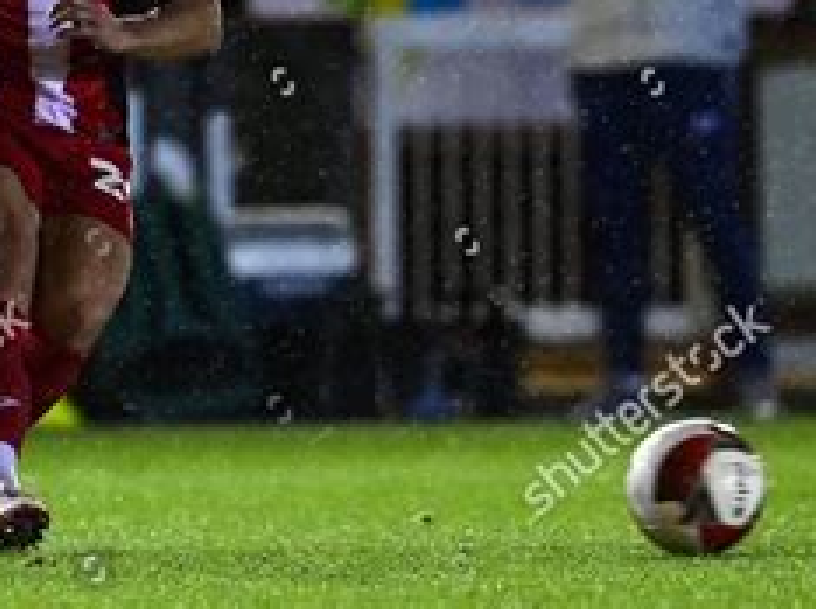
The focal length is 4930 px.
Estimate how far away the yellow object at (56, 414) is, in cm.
1665.6
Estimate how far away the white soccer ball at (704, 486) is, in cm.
985.9
